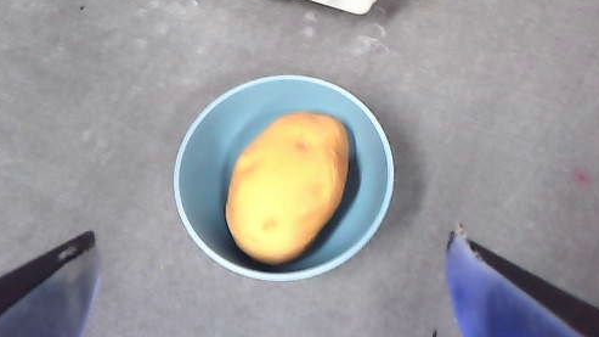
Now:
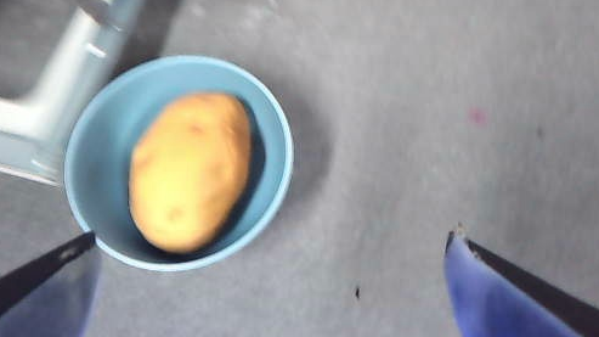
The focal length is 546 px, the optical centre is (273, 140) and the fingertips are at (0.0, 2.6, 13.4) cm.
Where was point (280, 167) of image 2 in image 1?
[378, 197]
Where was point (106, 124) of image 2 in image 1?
[214, 129]
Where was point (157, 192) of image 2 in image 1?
[255, 201]
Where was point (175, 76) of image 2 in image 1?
[283, 91]
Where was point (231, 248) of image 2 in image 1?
[317, 268]
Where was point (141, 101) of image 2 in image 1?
[248, 112]
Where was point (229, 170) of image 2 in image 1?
[327, 191]
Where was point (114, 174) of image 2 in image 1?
[215, 178]
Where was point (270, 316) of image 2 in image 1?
out of view
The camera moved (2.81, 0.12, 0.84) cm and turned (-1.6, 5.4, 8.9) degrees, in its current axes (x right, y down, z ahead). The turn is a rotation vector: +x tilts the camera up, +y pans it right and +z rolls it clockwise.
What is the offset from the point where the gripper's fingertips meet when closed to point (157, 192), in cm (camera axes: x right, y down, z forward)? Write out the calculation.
In image 1: (255, 201)
Lens distortion: small
With the camera's turn undone = (255, 201) rotated by (1.6, -5.4, -8.9) degrees = (212, 192)
Shift in x = 212 - 157 = 55 px
Pixels from centre = 212 - 273 = -61 px
Depth = (focal length * move right - pixels from centre * move ahead) / shift = (546 * 2.81 - (-61) * 0.84) / 55 = (1534.26 - (-51.24)) / 55 = 1585.5 / 55 = 28.8 cm
Right of the camera = (x - centre x) * depth / focal length = (157 - 273) * 28.8 / 546 = -6.1 cm
Down from the camera = (y - centre y) * depth / focal length = (192 - 140) * 28.8 / 546 = 2.7 cm
Offset = (right, down, depth) - fingertips = (-6.1, 2.7, 28.8) - (0.0, 2.6, 13.4) = (-6.1, 0.1, 15.4) cm
Would closing now pinch that exact spot? no
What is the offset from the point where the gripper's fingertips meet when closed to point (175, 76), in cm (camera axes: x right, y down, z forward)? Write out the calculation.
In image 1: (283, 91)
Lens distortion: small
With the camera's turn undone = (283, 91) rotated by (1.6, -5.4, -8.9) degrees = (223, 78)
Shift in x = 223 - 175 = 48 px
Pixels from centre = 223 - 273 = -50 px
Depth = (focal length * move right - pixels from centre * move ahead) / shift = (546 * 2.81 - (-50) * 0.84) / 48 = (1534.26 - (-42)) / 48 = 1576.26 / 48 = 32.8 cm
Right of the camera = (x - centre x) * depth / focal length = (175 - 273) * 32.8 / 546 = -5.9 cm
Down from the camera = (y - centre y) * depth / focal length = (76 - 140) * 32.8 / 546 = -3.8 cm
Offset = (right, down, depth) - fingertips = (-5.9, -3.8, 32.8) - (0.0, 2.6, 13.4) = (-5.9, -6.4, 19.4) cm
Would closing now pinch that exact spot? no
